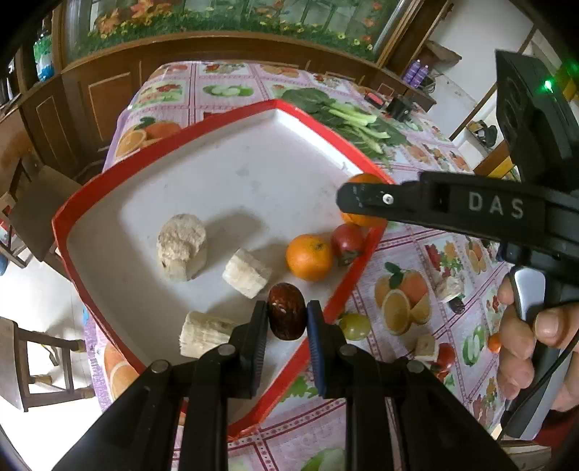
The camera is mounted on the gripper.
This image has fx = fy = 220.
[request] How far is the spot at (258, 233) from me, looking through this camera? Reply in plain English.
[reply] Around 181 mm.
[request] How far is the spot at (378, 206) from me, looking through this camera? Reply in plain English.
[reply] Around 109 mm.
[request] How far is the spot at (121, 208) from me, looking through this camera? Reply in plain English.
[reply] Around 148 mm.
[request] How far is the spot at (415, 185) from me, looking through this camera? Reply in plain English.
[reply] Around 81 mm.
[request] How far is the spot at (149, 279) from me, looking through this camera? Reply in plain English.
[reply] Around 135 mm.
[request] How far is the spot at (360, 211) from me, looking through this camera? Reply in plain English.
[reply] Around 119 mm.
